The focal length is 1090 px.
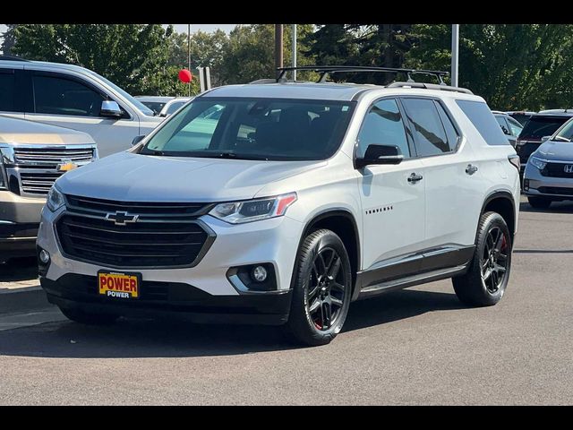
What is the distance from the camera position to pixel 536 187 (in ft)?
64.5

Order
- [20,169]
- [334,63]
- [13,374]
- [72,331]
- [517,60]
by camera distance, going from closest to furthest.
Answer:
[13,374] → [72,331] → [20,169] → [517,60] → [334,63]

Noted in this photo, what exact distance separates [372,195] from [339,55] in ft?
175

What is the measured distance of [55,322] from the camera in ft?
27.9

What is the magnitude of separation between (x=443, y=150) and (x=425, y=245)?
95 cm

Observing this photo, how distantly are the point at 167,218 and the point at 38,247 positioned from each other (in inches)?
47.9

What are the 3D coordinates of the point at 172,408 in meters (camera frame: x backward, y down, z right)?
(-5.89, 1.04, -0.62)

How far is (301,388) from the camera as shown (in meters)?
6.44

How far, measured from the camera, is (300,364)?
7.12 meters

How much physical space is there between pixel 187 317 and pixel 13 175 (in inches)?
136

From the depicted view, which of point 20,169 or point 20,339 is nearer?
point 20,339

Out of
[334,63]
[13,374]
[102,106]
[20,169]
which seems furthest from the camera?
[334,63]

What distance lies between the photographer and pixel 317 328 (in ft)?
25.2

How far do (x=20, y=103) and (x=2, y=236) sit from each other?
11.4 ft

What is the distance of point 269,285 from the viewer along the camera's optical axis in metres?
7.24

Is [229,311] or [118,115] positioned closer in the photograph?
[229,311]

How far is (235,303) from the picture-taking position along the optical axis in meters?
7.24

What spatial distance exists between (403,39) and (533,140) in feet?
120

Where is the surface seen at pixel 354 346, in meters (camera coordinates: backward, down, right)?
(-7.81, 0.94, 0.48)

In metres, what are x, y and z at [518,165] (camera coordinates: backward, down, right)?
(-10.44, -0.48, 2.23)

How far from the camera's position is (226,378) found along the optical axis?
6652 mm

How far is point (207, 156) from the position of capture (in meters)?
8.23
